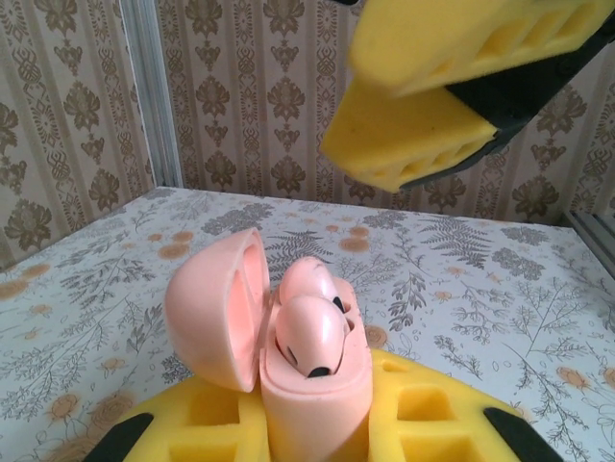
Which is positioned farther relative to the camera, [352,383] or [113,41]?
[113,41]

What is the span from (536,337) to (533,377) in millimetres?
54

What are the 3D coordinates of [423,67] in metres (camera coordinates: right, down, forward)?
(0.024, -0.034, 0.078)

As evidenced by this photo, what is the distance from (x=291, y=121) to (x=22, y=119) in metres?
0.390

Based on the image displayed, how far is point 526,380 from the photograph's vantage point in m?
0.301

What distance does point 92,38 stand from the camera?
57.7 centimetres

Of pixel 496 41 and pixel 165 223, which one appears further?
pixel 165 223

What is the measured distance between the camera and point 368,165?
0.368ft

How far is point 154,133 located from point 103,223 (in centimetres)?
23.0

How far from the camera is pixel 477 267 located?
456 millimetres

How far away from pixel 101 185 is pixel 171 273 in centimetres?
29.1

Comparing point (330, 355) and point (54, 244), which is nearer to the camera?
point (330, 355)

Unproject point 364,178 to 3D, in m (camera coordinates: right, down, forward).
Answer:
(0.017, -0.016, 0.116)

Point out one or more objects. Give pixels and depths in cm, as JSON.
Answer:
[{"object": "charging case", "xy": [312, 405], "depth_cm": 5.8}, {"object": "lid", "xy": [211, 322], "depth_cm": 5.8}]

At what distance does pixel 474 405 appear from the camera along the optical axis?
0.206 feet

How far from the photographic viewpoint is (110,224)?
22.26 inches

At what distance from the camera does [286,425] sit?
0.061 meters

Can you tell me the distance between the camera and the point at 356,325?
0.249ft
